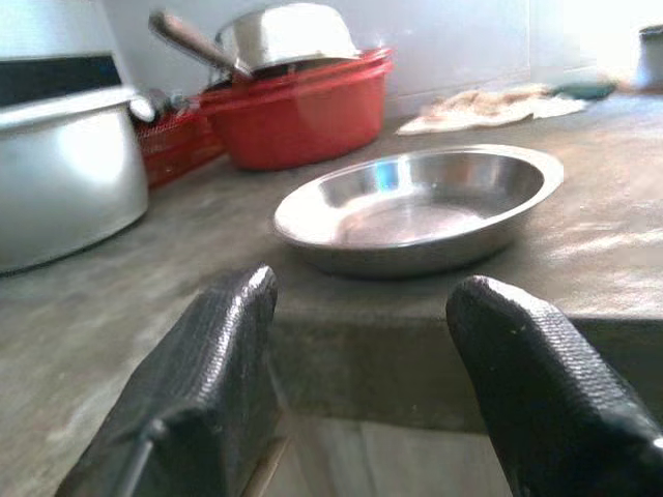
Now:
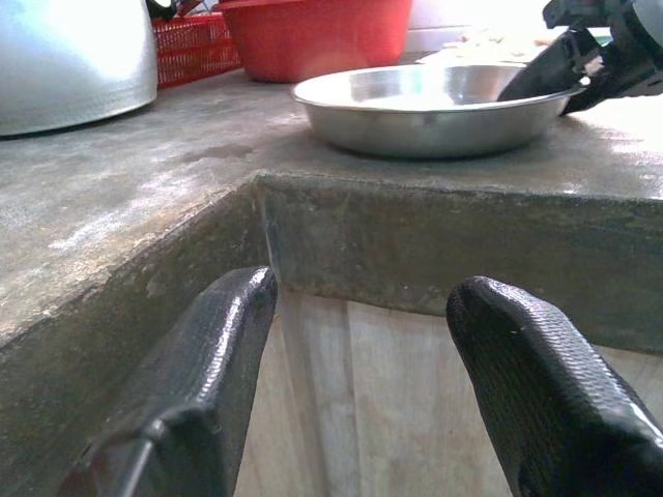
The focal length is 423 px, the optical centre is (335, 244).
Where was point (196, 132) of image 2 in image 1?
[188, 249]
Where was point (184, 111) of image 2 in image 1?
[176, 219]
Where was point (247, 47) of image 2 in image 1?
[230, 143]
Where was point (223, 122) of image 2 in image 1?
[214, 233]
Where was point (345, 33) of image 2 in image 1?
[323, 121]
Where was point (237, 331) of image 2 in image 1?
on the gripper
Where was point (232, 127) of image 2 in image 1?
[223, 240]
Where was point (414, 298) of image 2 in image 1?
[425, 416]
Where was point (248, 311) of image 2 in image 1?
on the gripper
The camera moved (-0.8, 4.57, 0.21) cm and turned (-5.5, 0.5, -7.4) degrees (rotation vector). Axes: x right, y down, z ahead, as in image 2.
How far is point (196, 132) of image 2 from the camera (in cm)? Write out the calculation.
Match in image 1: (188, 249)
Lens distortion: small
With the camera's turn undone = (188, 249) rotated by (5.5, -0.5, 7.4) degrees = (186, 189)
Disparity in y = 189 − 132 = 57 px
Pixels from centre = 189 − 244 = -55 px
Depth = (focal length × move down − pixels from centre × move ahead) / disparity = (423 × 4.57 − (-55) × 0.21) / 57 = (1933.11 − (-11.55)) / 57 = 1944.66 / 57 = 34.1 cm
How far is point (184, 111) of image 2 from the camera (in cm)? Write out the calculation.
Match in image 1: (176, 219)
Lens distortion: small
With the camera's turn undone = (176, 219) rotated by (5.5, -0.5, 7.4) degrees = (177, 157)
Disparity in y = 157 − 111 = 46 px
Pixels from centre = 157 − 244 = -87 px
Depth = (focal length × move down − pixels from centre × move ahead) / disparity = (423 × 4.57 − (-87) × 0.21) / 46 = (1933.11 − (-18.27)) / 46 = 1951.38 / 46 = 42.4 cm
